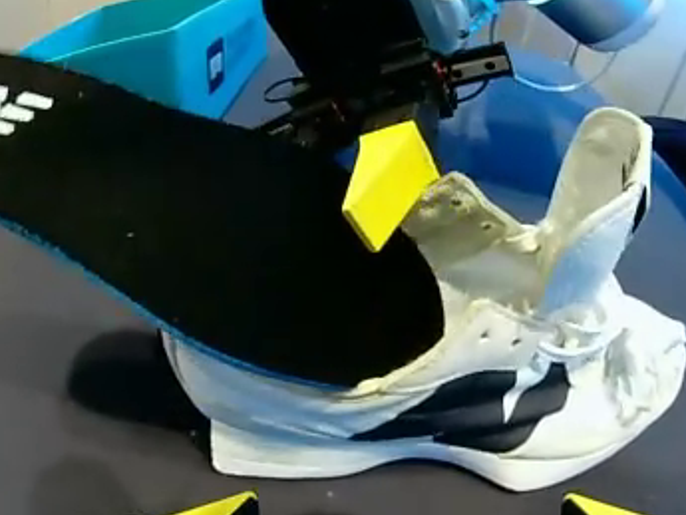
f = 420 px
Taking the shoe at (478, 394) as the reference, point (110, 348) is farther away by 3.5 in.
